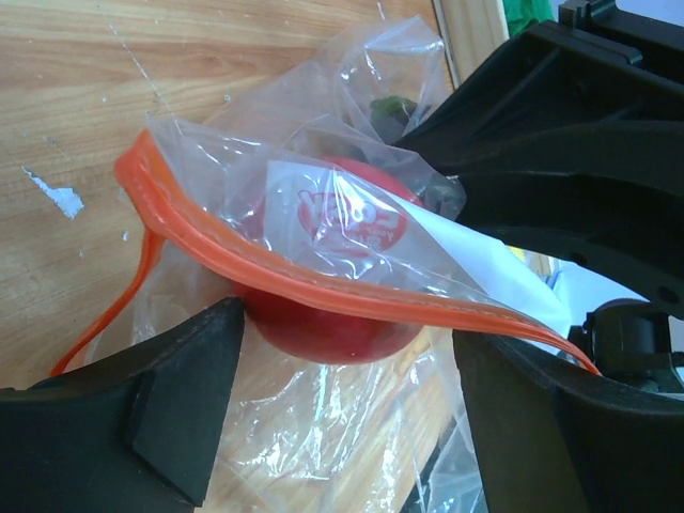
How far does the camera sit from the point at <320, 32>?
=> Roughly 9.2 in.
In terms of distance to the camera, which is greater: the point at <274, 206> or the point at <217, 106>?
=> Looks like the point at <217, 106>.
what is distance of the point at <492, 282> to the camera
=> Maybe 4.6 in.
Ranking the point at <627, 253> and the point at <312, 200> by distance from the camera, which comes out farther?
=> Looks like the point at <627, 253>.
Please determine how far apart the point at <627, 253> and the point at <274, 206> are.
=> Somewhere around 4.8 in.
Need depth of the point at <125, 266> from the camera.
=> The point at <125, 266> sits about 5.4 in away.
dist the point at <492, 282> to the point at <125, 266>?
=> Looks like 4.5 in.
